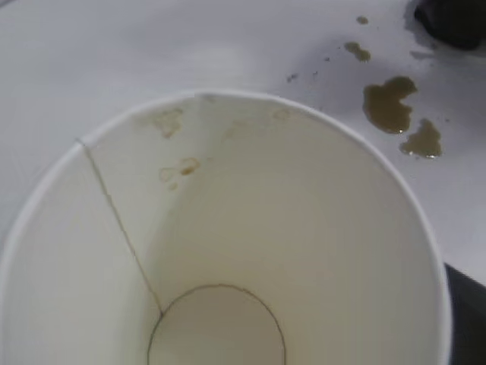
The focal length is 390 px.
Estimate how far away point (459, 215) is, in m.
0.220
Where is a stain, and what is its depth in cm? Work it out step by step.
Pixel: (383, 109)
Edges: (364, 97), (411, 108)
Size in the image = √((411 − 364)² + (108 − 97)²) = 48 px
True size ≈ 3.1 cm
Distance = focal length × true size ÷ size in the image = 390 × 3.1 ÷ 48 = 25.2 cm
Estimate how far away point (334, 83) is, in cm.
26.3
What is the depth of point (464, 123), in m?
0.254
